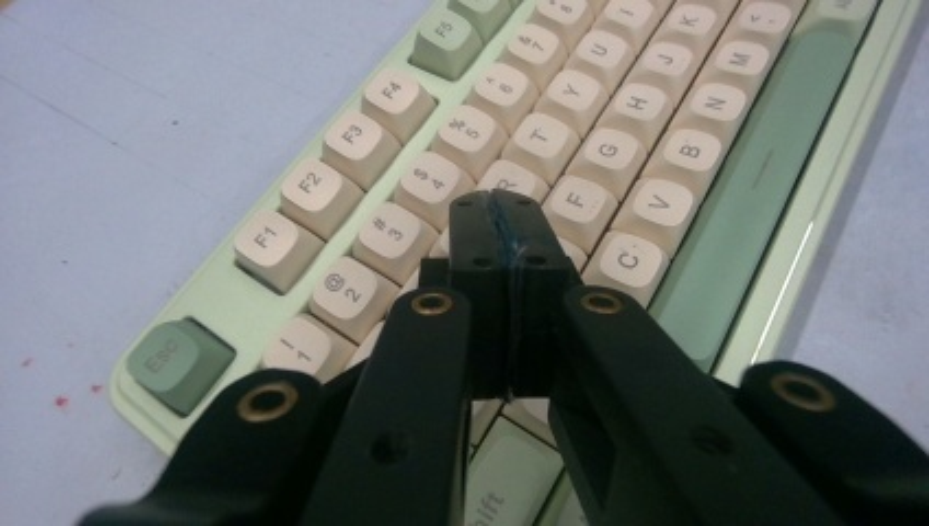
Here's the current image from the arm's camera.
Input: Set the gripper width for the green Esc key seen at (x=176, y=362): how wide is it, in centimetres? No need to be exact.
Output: Roughly 2 cm.
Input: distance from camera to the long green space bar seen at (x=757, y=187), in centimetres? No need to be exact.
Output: Its depth is about 12 cm.
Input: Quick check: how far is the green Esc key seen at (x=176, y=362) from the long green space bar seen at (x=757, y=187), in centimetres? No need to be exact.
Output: About 15 cm.
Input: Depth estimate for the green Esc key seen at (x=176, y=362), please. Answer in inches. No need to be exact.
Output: I'd estimate 4 in.
